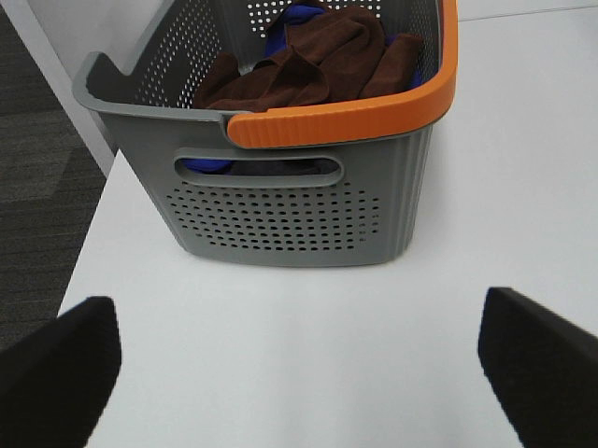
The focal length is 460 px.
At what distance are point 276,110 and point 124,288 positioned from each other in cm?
26.1

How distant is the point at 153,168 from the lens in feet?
1.14

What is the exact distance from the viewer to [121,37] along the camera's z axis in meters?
0.63

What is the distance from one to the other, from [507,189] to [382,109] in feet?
0.83

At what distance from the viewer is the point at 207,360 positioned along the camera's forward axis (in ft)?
1.26

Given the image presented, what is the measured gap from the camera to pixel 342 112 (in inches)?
10.75

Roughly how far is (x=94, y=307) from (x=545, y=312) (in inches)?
3.99

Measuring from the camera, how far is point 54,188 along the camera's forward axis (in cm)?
155.3

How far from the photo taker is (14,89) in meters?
1.98

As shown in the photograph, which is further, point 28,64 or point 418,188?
point 28,64

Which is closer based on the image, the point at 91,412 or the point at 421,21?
the point at 91,412

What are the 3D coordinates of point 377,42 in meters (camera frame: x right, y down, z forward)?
(0.093, -0.186, 0.534)

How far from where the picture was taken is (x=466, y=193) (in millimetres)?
468

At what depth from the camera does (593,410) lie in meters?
0.08

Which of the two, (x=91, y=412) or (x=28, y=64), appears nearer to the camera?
(x=91, y=412)

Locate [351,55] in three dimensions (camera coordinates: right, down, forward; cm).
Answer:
(6.1, -16.7, 52.0)

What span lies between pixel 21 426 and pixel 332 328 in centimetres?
32.6

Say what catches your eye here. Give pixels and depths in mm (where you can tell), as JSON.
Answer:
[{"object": "blue cloth", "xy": [291, 14]}, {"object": "brown towel", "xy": [308, 56]}, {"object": "grey plastic laundry basket", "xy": [281, 225], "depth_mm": 374}]
